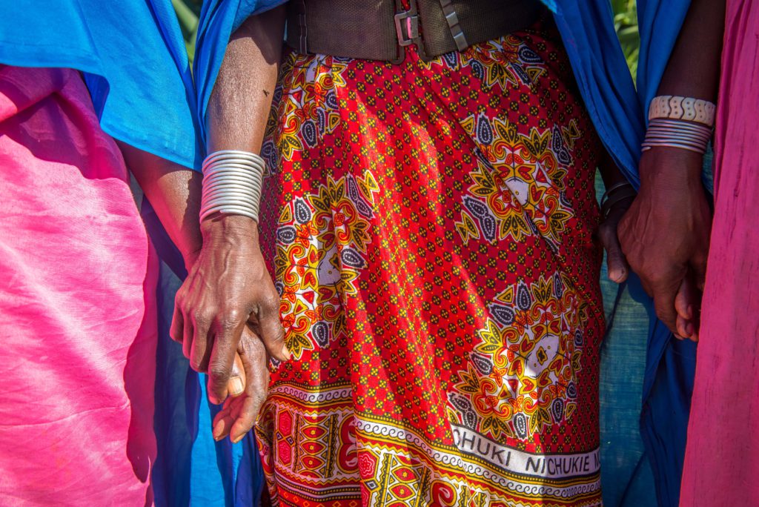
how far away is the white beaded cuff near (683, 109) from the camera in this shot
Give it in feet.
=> 3.8 ft.
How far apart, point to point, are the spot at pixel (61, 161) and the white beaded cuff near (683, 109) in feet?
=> 2.1 ft.
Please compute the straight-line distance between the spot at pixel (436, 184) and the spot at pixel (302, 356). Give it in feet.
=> 0.8 ft.
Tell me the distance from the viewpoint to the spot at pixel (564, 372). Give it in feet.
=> 4.0 ft.
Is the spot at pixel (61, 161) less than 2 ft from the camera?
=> No.
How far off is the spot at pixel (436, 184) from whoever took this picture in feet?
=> 4.0 ft.
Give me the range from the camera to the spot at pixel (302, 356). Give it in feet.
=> 4.1 ft.
